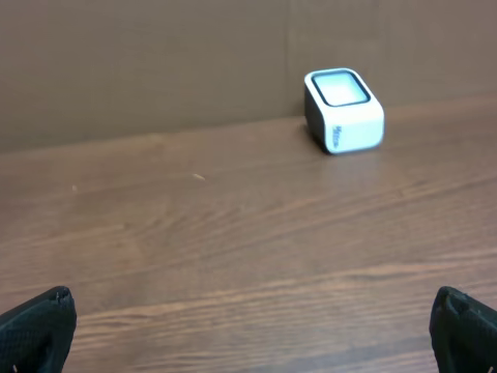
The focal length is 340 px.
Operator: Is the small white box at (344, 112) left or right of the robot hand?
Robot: Confirmed: right.
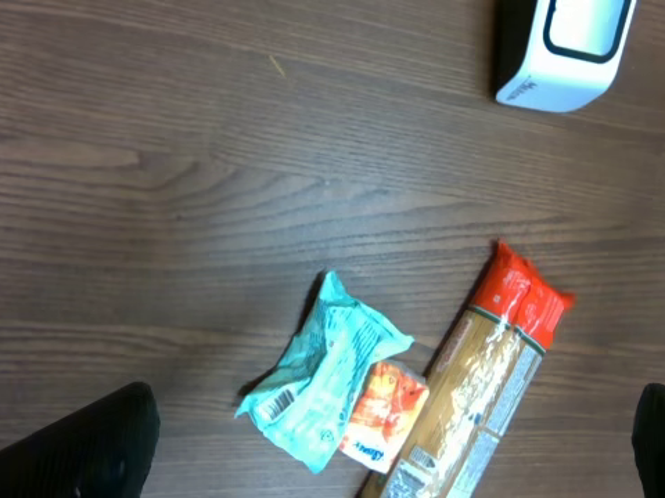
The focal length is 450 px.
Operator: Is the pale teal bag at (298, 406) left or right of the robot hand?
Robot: Confirmed: left.
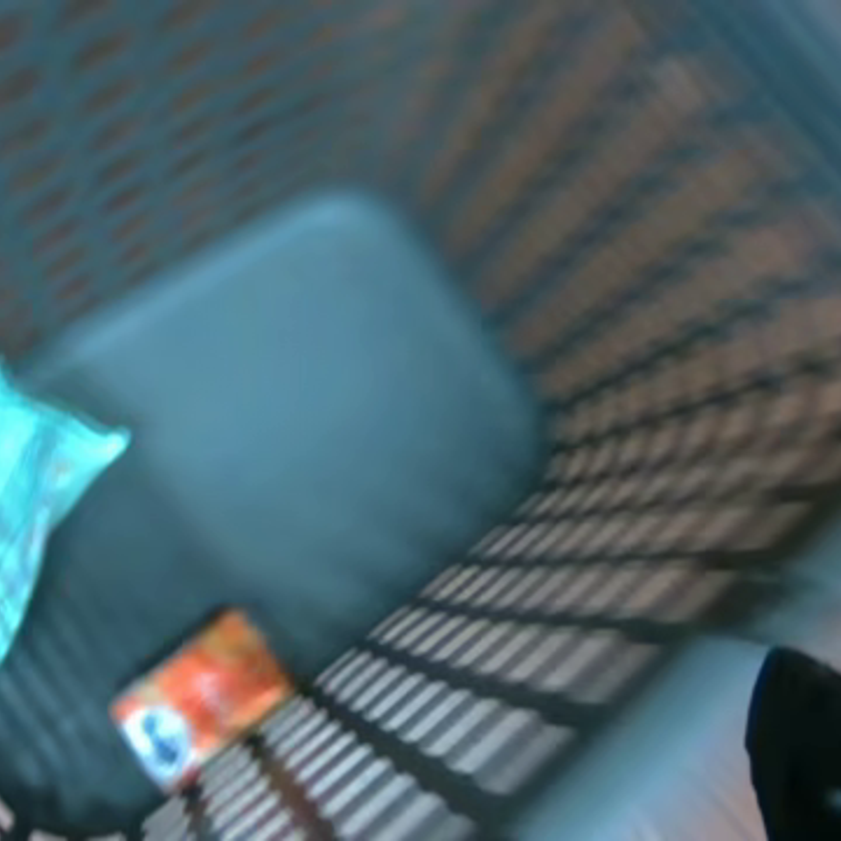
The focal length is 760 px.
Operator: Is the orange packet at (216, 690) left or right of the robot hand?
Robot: Confirmed: left.
